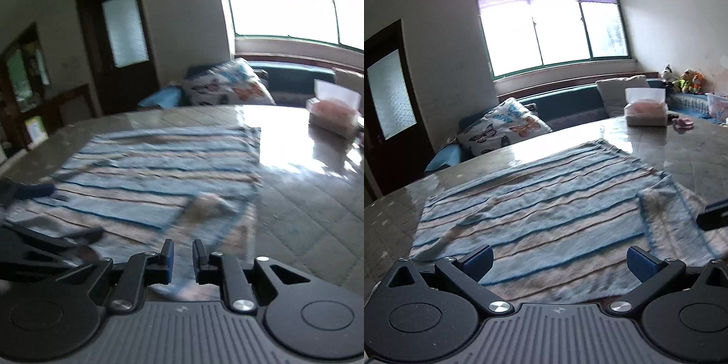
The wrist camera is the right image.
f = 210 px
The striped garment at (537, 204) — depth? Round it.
31 cm
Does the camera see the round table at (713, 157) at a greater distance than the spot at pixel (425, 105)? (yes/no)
no
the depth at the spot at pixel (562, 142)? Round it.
55 cm
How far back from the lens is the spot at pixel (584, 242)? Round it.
22 cm
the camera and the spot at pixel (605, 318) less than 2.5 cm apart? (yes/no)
no
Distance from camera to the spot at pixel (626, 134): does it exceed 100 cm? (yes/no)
no
